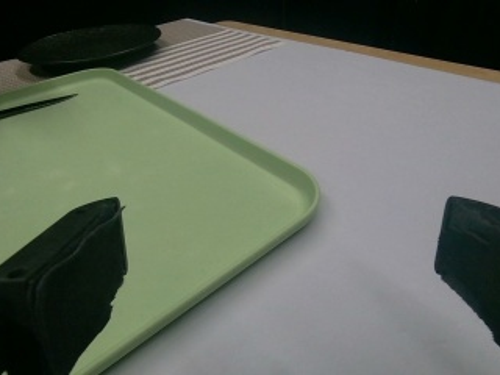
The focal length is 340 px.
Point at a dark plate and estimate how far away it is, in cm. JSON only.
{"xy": [83, 49], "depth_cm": 50.9}
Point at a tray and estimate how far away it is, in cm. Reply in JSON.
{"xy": [219, 199], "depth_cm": 22.3}
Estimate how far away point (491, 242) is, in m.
0.074
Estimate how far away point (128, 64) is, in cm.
47.0
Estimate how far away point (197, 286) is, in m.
0.158
